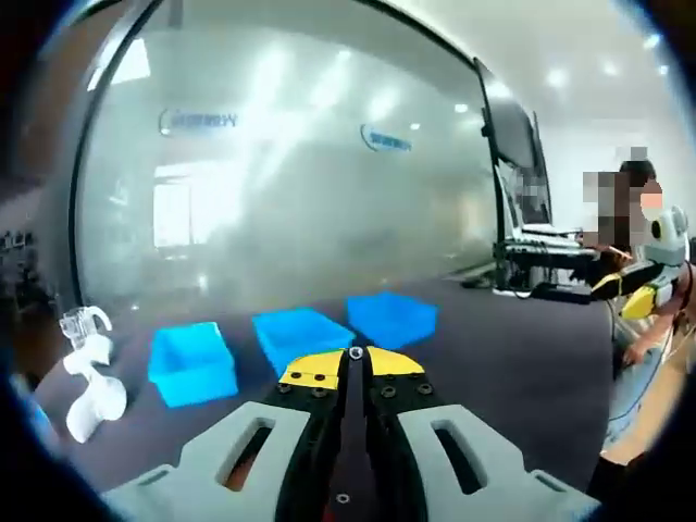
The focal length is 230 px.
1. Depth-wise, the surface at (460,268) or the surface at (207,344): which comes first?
The surface at (207,344)
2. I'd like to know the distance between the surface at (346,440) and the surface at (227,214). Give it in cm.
Approximately 55.3 cm
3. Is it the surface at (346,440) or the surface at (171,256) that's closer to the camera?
The surface at (346,440)
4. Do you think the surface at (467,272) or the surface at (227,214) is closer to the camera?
The surface at (227,214)
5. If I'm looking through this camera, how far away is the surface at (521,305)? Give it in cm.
Approximately 45.6 cm
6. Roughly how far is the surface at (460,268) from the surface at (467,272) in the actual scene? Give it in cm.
Approximately 6.9 cm
